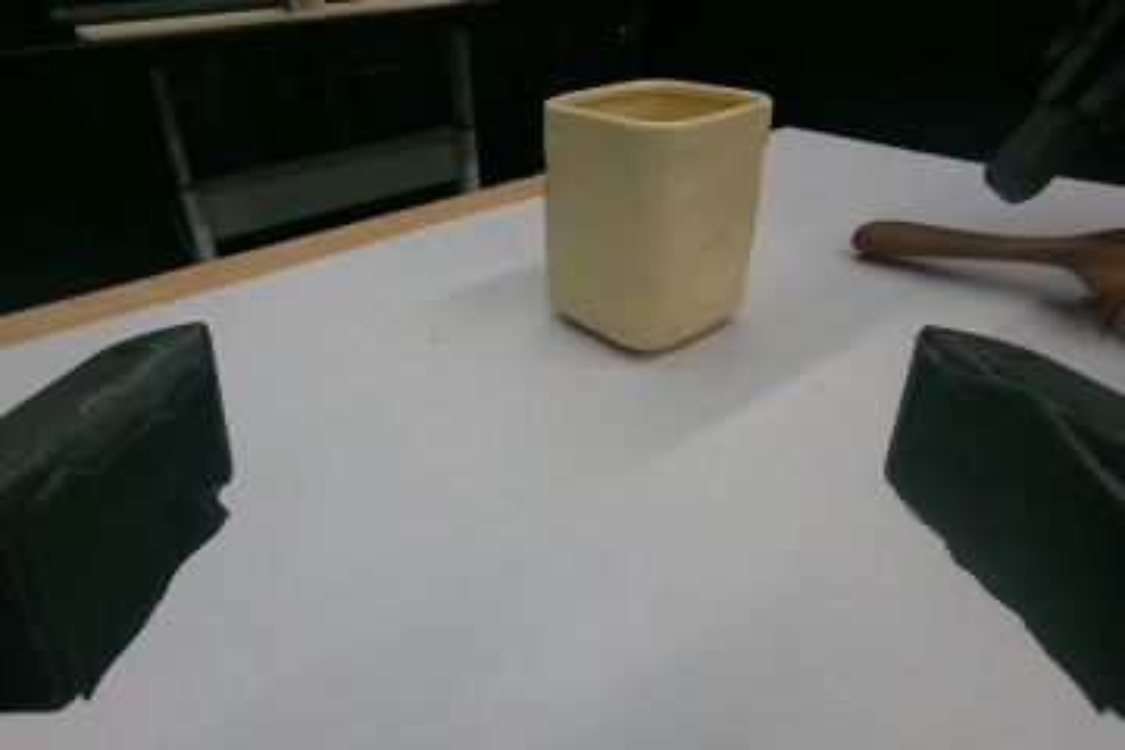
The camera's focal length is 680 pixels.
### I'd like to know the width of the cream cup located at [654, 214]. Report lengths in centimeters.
9.9 cm

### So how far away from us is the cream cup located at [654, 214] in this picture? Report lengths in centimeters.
28.6 cm

